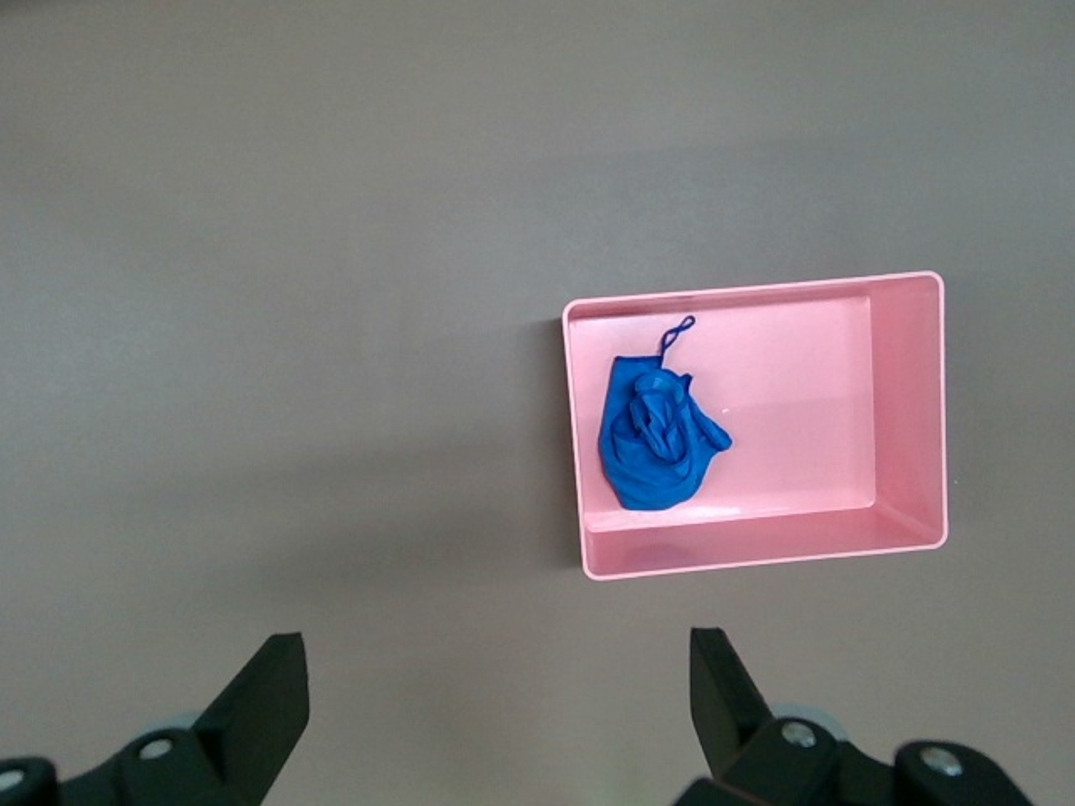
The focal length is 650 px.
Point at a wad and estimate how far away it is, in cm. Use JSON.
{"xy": [659, 437], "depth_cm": 59.8}
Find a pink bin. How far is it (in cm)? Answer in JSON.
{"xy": [907, 420], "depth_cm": 59.9}
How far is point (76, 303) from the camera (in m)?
0.624
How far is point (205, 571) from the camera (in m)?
0.658
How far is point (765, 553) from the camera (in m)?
0.591
